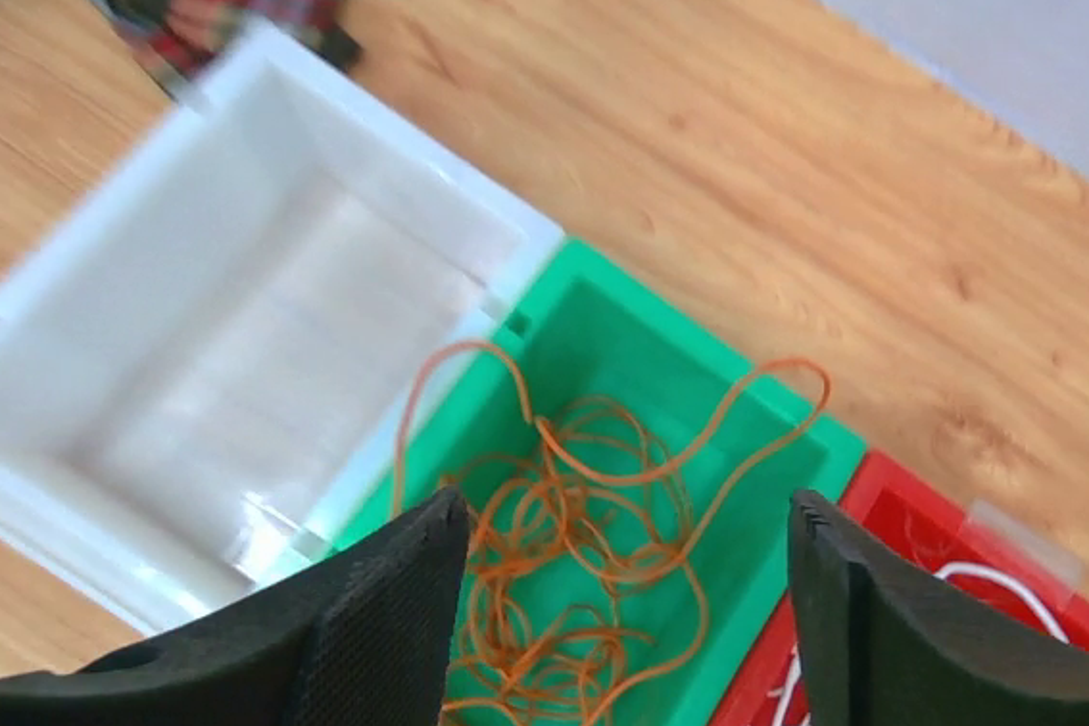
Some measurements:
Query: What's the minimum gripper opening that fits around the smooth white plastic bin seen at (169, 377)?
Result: ~11.9cm
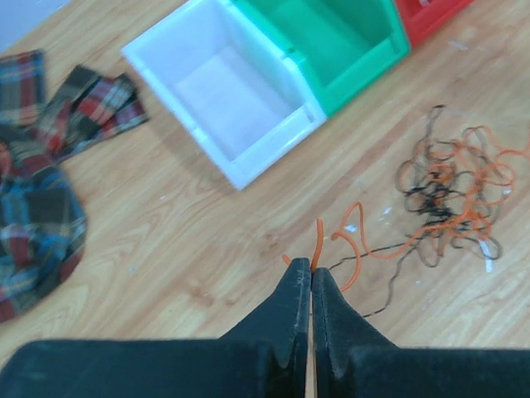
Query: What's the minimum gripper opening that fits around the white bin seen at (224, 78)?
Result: ~11.8cm
